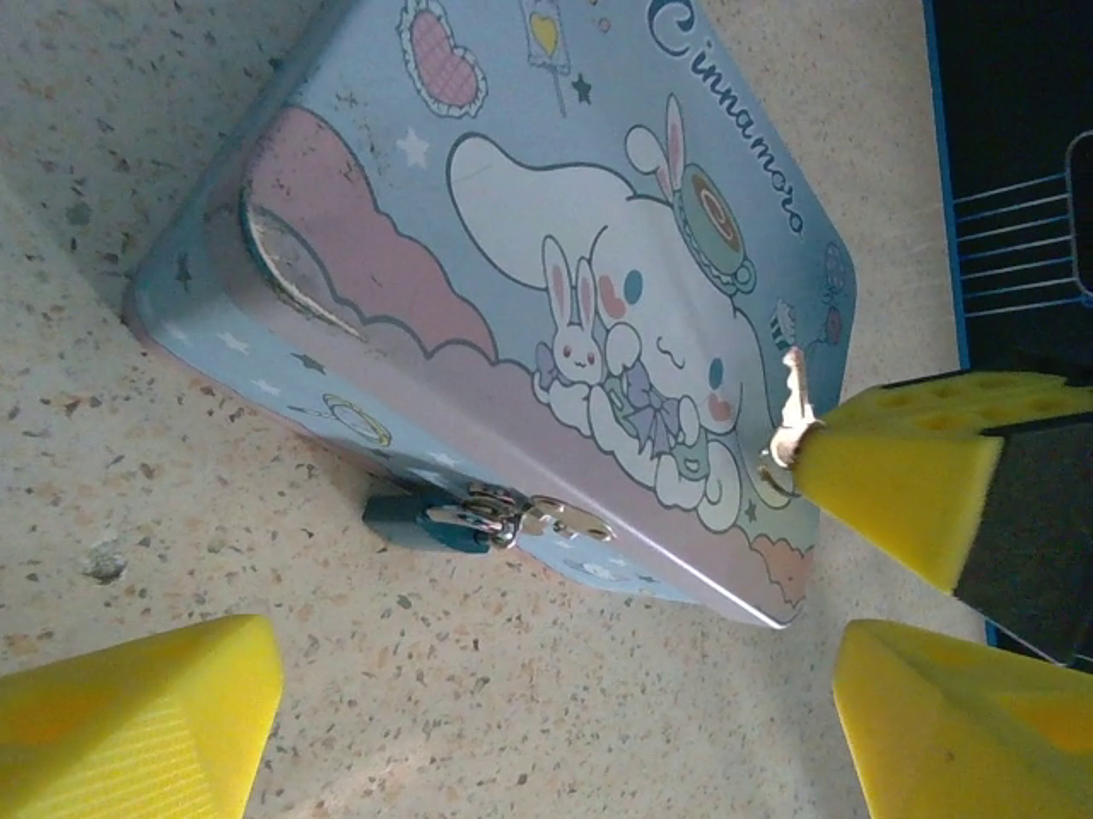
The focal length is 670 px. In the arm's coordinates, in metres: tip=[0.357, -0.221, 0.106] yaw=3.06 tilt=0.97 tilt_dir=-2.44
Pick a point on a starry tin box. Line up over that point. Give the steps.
Starry tin box: pixel (509, 246)
Where the gripper would land: (278, 592)
Error right in the picture ≈ 0.003 m
Error up in the picture ≈ 0.064 m
Picture right, in the arm's axes = (cos(yaw), sin(yaw)) = (cos(3.06), sin(3.06)) = (-0.997, 0.082)
Picture up, in the arm's axes = (-sin(yaw), cos(yaw)) = (-0.082, -0.997)
Move = error right × picture right + error up × picture up = 0.003 × (-0.997, 0.082) + 0.064 × (-0.082, -0.997) = (-0.008, -0.064) m
New position = tip + move = (0.357, -0.221) + (-0.008, -0.064) = (0.349, -0.285) m
Length of the move = √((-0.008)² + (-0.064)²) = 0.064 m
Already lined up (within 0.02 m)? 0.064 ≥ 0.02, so no
